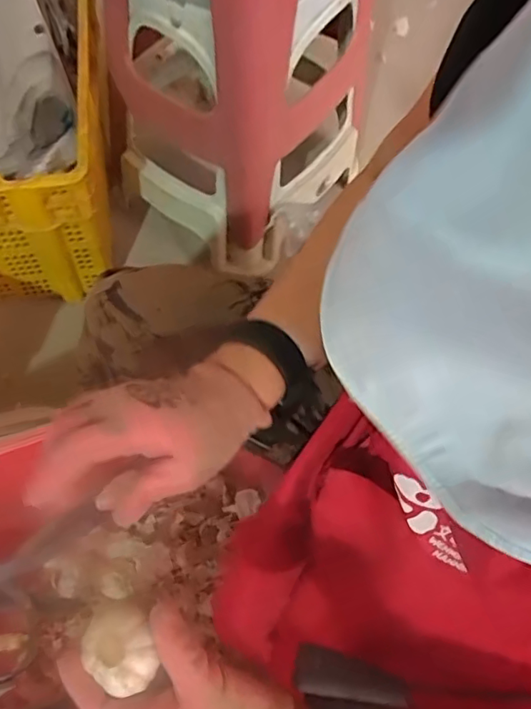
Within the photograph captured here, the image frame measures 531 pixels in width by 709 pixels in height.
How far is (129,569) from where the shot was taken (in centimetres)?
68.7

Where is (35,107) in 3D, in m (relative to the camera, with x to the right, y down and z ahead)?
(-0.302, -0.303, 0.735)

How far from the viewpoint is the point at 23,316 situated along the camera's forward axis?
3.044ft

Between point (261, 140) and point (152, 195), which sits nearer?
point (261, 140)

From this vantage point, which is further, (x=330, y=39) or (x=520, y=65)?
(x=330, y=39)

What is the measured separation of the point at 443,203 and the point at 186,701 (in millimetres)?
279

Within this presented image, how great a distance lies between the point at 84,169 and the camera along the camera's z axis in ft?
2.489

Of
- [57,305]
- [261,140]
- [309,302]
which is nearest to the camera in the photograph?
[309,302]

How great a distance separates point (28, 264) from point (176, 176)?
27.6 cm

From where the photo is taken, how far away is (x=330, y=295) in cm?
28.9

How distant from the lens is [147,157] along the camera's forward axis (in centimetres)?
93.1

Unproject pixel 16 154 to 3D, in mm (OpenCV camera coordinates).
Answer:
(-352, -264, 778)

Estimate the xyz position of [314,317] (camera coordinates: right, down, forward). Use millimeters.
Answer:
(29, -19, 385)

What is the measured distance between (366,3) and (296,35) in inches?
6.42

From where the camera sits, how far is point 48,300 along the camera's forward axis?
3.088 ft

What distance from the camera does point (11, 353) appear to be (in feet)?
3.002

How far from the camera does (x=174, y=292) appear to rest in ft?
1.594

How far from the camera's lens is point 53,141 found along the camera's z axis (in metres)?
0.781

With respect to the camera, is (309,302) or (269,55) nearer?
(309,302)

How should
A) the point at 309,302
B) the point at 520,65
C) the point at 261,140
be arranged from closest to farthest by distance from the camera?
the point at 520,65, the point at 309,302, the point at 261,140

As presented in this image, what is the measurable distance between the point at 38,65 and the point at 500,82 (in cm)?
66.3

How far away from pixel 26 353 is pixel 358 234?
0.804 m

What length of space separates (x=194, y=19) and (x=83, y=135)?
190mm
